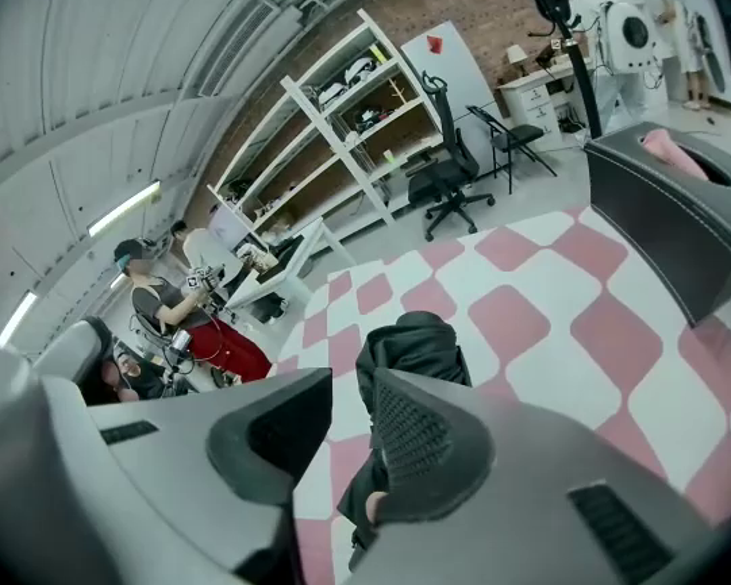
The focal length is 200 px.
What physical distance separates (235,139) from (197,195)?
6.101ft

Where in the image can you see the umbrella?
(412, 345)

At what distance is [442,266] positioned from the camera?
1.011 ft

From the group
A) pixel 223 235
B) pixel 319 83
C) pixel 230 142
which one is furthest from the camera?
pixel 223 235

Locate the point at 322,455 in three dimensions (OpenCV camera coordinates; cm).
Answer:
(-5.0, 20.2, 21.6)

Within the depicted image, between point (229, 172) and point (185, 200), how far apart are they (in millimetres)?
2470

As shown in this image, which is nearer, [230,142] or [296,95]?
[296,95]

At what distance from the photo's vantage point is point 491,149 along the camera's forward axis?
1.567 metres

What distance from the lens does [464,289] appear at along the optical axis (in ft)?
0.845

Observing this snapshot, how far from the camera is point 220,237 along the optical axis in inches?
137.65

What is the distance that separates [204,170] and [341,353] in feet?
15.116

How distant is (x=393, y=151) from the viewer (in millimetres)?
2224

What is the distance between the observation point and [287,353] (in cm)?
41.1

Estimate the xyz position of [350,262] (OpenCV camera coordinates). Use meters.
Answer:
(-0.109, -0.218, 1.489)

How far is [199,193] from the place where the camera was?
327.7cm

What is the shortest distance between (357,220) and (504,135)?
1.993 m

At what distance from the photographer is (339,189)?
2.779 m

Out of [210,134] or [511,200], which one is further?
[210,134]
